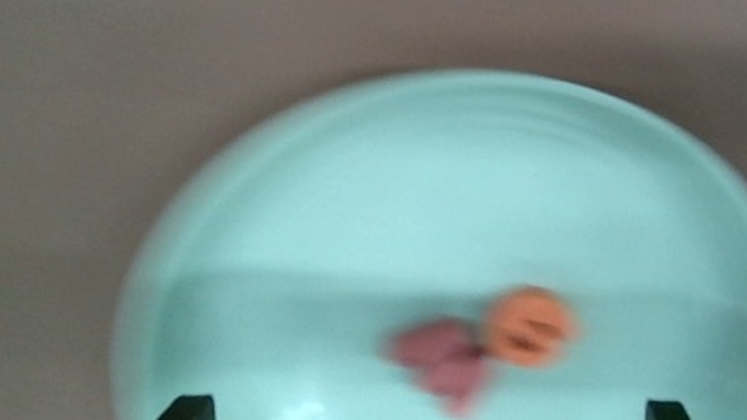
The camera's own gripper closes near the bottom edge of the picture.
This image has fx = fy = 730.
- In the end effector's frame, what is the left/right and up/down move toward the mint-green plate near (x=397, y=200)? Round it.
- Left: 1 centimetre / up: 4 centimetres
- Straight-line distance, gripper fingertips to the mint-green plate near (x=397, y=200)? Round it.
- Approximately 7 centimetres
